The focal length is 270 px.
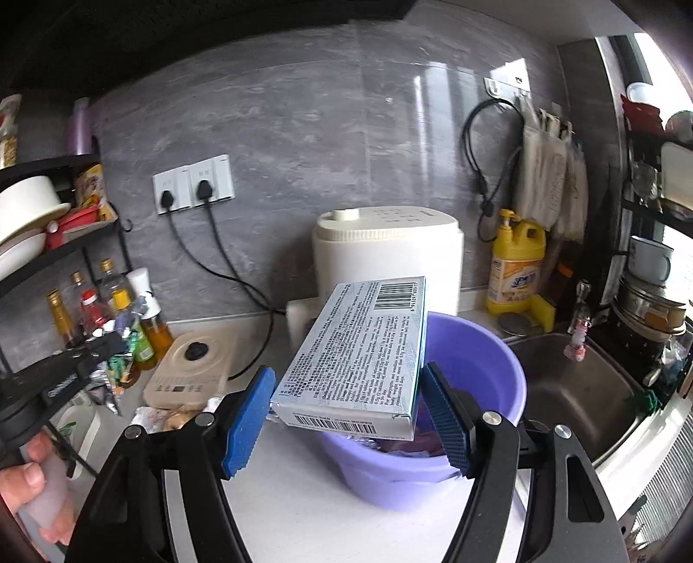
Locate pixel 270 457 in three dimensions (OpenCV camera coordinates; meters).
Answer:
(-0.102, 0.215, 0.300)

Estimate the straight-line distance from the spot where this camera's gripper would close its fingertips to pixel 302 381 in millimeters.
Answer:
24

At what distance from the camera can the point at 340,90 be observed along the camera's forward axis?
38.4 centimetres

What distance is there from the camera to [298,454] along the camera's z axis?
1.003ft

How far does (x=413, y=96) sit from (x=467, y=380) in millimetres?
500

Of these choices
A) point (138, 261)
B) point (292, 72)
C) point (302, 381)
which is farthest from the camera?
point (138, 261)

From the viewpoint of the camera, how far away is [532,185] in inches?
16.81

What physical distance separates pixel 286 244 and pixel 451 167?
0.37 metres

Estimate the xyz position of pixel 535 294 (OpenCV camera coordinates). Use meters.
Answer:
(0.452, -0.005, 0.523)

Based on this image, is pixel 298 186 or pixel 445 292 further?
pixel 298 186

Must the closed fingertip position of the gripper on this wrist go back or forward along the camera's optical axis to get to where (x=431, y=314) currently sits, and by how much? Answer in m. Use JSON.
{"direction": "forward", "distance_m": 0.160}

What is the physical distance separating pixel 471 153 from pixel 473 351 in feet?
1.38

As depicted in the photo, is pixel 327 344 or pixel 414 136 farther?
pixel 414 136

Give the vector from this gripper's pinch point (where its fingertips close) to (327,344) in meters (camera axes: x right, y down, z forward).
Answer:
(-0.011, -0.012, 0.007)

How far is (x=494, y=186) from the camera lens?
0.48 m

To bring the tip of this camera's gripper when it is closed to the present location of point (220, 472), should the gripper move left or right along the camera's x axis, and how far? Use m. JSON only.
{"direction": "left", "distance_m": 0.037}

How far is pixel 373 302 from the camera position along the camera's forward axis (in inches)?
6.29

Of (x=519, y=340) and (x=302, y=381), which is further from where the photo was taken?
(x=519, y=340)

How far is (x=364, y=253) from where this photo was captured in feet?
0.95

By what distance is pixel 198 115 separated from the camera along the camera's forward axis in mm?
365

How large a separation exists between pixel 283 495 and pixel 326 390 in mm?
251

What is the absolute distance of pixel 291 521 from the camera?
21.6 centimetres

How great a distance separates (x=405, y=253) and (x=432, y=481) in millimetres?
229

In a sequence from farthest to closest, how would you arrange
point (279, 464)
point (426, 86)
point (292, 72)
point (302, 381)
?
point (426, 86), point (292, 72), point (279, 464), point (302, 381)

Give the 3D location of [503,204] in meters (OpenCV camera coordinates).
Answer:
(0.347, -0.206, 0.493)

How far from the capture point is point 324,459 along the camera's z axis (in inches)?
11.73

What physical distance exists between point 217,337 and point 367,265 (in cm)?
39.0
